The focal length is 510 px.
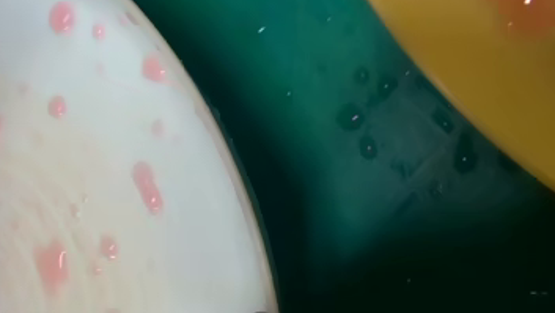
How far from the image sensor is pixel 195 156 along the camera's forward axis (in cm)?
11.0

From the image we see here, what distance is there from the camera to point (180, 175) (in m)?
0.11

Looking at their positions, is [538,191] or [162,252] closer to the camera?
[538,191]

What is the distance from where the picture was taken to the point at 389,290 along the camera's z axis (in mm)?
99

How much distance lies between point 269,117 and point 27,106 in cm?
6.5

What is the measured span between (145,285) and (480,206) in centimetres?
7.5

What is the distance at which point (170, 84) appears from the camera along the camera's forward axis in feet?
0.36

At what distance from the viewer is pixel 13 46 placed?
12.7cm

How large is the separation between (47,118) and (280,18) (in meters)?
0.07

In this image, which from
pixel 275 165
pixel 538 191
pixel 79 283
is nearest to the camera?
pixel 538 191

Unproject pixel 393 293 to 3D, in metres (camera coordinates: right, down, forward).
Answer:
(0.022, 0.026, 0.098)

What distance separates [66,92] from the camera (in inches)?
4.80

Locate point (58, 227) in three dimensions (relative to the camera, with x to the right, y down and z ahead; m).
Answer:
(-0.055, 0.018, 0.129)

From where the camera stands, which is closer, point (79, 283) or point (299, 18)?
point (299, 18)

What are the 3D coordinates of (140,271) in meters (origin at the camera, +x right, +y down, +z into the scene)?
(-0.032, 0.027, 0.119)

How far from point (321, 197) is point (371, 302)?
2.3cm

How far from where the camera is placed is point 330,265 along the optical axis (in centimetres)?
10.3

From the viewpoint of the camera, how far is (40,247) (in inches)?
5.24

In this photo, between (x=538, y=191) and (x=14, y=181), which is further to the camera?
(x=14, y=181)

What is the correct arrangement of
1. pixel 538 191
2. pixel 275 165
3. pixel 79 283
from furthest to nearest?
pixel 79 283
pixel 275 165
pixel 538 191

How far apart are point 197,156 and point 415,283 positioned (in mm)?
51

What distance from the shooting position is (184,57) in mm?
113
